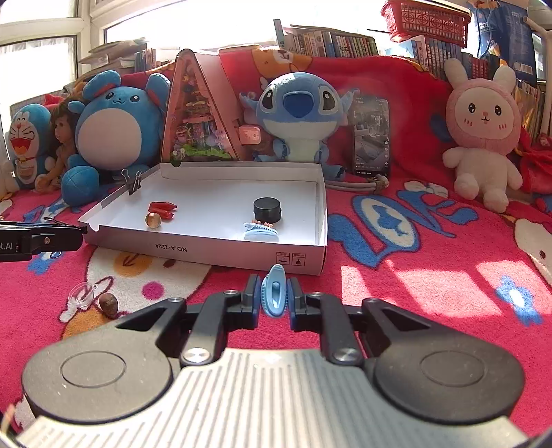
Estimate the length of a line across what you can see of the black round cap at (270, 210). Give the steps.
True span ≈ 3.3 cm
Edges: (253, 210), (281, 210)
Span in the image = 281 − 253 = 28 px
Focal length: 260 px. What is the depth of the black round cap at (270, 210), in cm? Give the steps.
Depth = focal length × true span / span in the image = 260 × 3.3 / 28 = 30.6 cm
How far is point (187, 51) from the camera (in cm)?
34.9
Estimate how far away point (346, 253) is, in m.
0.267
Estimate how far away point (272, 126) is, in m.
0.410
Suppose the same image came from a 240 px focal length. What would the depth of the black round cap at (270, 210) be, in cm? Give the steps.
Depth = focal length × true span / span in the image = 240 × 3.3 / 28 = 28.3 cm
